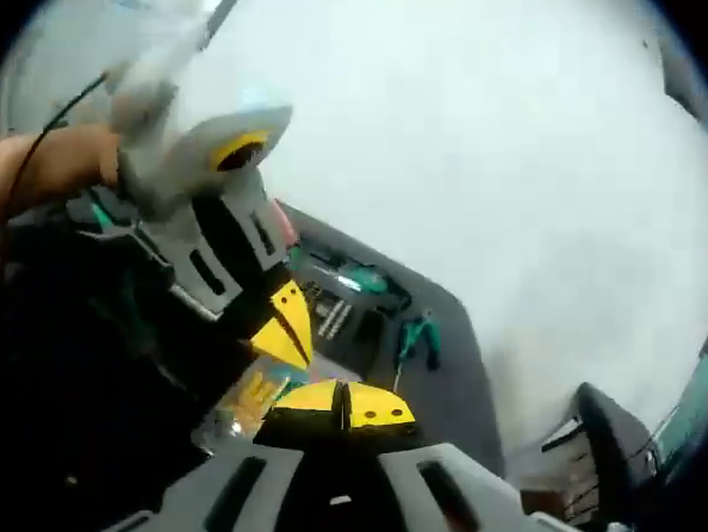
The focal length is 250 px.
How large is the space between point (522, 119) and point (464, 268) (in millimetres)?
450

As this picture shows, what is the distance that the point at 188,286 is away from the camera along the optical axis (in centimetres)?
10.3

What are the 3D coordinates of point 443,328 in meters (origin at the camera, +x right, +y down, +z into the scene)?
(0.161, 0.111, 0.420)

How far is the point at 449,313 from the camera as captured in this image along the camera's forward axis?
50.0 centimetres

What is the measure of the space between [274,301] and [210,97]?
0.111 m

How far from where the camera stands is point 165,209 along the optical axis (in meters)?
0.087

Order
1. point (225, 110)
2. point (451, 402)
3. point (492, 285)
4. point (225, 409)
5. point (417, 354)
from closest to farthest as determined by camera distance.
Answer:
point (225, 110)
point (225, 409)
point (451, 402)
point (417, 354)
point (492, 285)

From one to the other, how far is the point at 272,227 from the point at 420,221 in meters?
0.535

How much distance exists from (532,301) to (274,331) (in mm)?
727

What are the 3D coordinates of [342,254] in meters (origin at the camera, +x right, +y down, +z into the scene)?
(-0.020, -0.020, 0.444)

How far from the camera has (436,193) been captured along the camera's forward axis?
59.6cm

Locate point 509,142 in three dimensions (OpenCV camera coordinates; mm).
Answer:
(404, -317, 503)

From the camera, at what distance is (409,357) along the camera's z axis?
300mm

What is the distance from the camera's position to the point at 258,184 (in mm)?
142

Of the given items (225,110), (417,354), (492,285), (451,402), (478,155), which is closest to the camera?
(225,110)

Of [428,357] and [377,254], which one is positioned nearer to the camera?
[428,357]

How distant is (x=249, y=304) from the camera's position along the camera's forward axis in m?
0.129

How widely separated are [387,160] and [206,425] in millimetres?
640

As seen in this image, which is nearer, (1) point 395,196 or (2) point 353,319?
(2) point 353,319

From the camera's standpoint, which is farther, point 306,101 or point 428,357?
point 306,101

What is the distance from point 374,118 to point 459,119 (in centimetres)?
22.1

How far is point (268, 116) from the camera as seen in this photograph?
0.080 meters

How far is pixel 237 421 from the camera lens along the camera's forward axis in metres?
0.118
